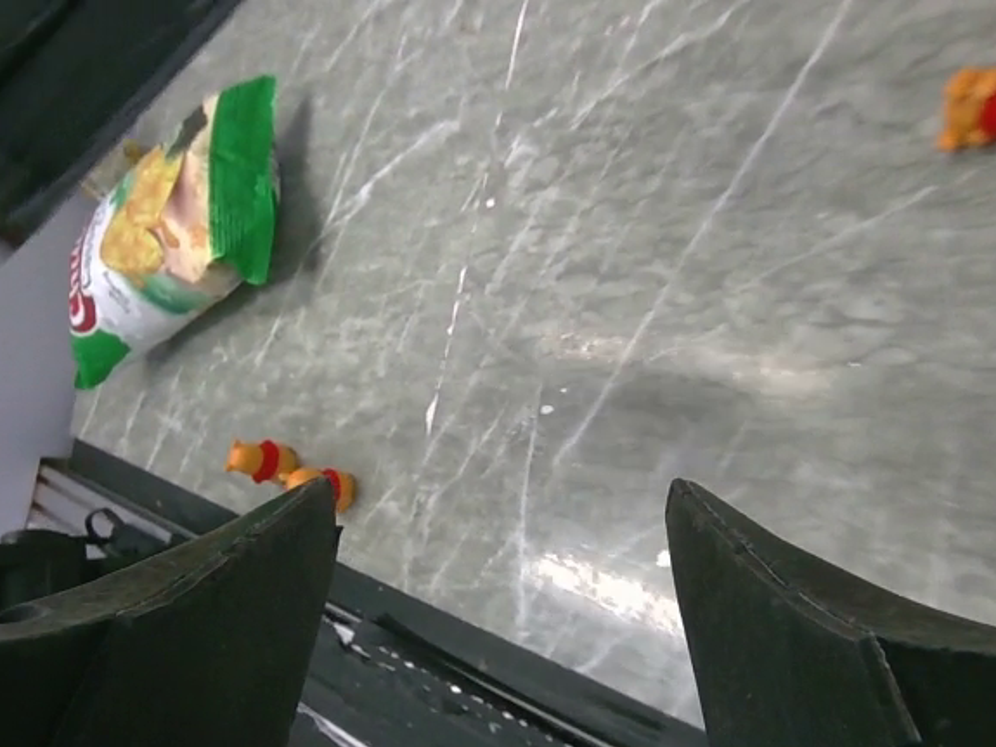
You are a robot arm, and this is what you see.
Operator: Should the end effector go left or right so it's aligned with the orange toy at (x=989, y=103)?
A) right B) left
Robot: A
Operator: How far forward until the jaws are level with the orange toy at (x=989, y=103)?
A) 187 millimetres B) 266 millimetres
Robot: A
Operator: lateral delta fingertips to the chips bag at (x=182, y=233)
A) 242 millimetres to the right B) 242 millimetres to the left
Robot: B
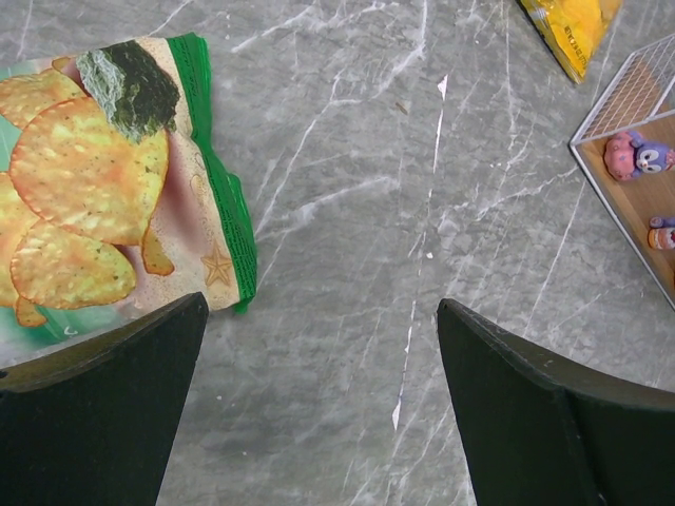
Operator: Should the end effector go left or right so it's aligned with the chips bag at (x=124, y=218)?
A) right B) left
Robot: B
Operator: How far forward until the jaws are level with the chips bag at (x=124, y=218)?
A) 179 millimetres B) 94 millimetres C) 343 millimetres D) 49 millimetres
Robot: D
